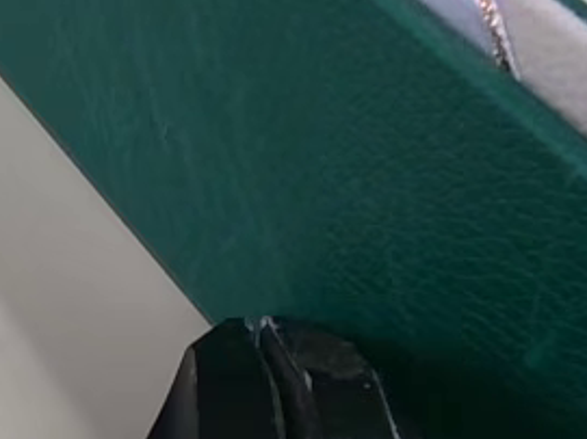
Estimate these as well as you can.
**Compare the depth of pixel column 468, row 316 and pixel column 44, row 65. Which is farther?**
pixel column 44, row 65

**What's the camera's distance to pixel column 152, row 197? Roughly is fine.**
11 cm

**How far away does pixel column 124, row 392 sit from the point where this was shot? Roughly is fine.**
10 cm

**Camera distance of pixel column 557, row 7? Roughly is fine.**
7 cm

